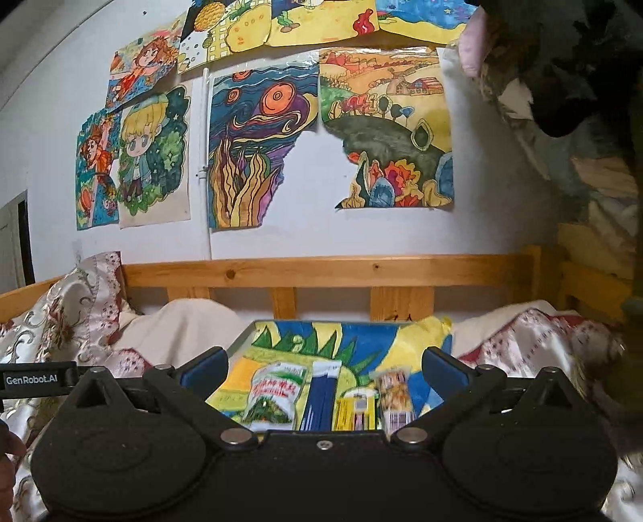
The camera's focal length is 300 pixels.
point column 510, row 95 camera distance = 332 millimeters.
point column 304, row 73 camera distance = 535 millimeters.
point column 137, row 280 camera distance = 633 millimeters.
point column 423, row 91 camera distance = 503 millimeters.
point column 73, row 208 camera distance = 717 millimeters.
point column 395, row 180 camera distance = 558 millimeters.
